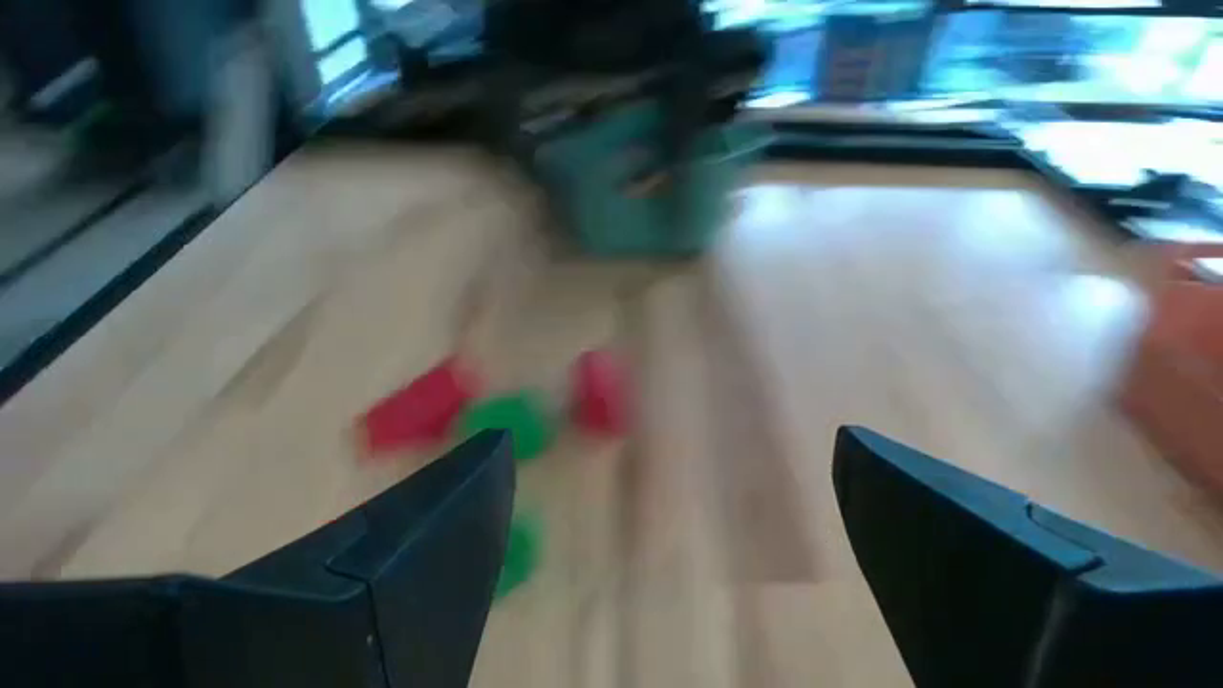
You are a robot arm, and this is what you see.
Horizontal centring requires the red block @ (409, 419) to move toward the right.
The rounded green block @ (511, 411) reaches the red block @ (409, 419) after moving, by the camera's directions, 0.051 metres left, 0.004 metres down and 0.005 metres forward.
